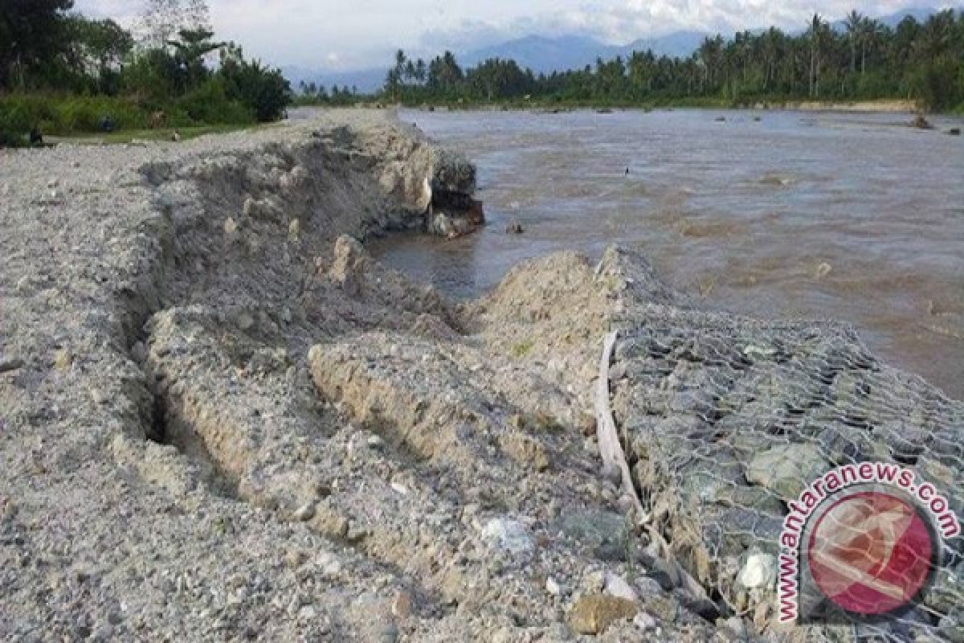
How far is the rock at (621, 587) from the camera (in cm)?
354.3
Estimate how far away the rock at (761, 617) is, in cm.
377.7
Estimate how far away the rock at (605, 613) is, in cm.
333.8
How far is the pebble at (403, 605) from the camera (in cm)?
339.6
